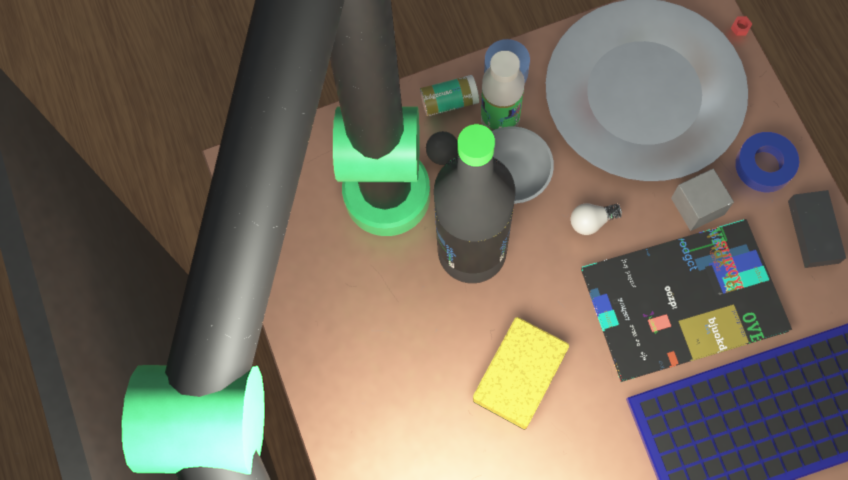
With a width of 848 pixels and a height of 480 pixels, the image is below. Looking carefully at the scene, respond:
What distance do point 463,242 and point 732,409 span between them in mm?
334

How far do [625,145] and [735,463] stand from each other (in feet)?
1.190

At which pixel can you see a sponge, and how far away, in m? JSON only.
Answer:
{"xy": [520, 373], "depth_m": 1.061}

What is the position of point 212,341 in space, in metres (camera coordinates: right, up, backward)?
(-0.138, -0.066, -0.675)

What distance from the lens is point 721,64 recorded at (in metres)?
1.181

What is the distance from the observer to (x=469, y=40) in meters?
1.931

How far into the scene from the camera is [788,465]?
1038mm

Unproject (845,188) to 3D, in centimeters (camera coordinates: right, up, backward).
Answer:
(74.1, 9.1, -181.8)

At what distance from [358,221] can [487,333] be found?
0.185 metres

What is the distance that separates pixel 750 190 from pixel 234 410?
69.6cm

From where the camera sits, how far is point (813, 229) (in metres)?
1.109

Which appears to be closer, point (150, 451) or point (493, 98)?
point (150, 451)

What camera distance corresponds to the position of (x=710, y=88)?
1.178 metres

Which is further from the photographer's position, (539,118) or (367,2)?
(539,118)

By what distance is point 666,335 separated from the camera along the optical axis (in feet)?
3.567

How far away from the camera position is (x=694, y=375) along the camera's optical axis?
1073mm

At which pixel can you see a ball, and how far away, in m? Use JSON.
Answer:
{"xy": [442, 147], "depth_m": 1.135}

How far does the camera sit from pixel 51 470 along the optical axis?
1713mm

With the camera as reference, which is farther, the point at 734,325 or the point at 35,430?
the point at 35,430
